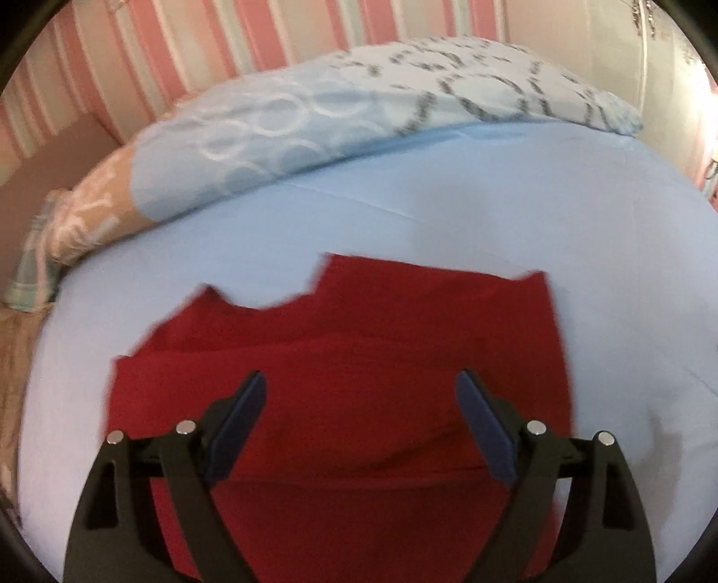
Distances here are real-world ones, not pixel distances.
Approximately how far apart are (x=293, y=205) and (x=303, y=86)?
23.9 cm

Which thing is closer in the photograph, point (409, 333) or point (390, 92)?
point (409, 333)

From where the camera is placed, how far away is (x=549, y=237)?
23.8cm

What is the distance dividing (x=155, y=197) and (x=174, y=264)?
0.591 feet

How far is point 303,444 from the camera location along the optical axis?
163 mm

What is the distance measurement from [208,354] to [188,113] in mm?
510

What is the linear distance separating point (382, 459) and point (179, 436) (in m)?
0.125

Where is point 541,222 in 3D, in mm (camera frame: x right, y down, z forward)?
(202, -80, 251)

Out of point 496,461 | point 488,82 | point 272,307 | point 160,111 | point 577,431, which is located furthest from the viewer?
point 160,111

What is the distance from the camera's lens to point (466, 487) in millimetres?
128

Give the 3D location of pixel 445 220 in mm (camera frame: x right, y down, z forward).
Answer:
(92, -80, 279)

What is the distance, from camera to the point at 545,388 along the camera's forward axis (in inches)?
5.50

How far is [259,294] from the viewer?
26.8 centimetres

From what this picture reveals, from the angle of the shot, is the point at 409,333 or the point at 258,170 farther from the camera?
the point at 258,170

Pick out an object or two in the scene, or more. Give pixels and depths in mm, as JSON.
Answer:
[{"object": "red knitted garment", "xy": [340, 358], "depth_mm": 196}, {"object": "light blue bed sheet", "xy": [404, 215], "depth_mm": 295}]

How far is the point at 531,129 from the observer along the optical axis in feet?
1.172

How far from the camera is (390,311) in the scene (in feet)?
0.700

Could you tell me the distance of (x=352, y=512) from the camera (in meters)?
0.132
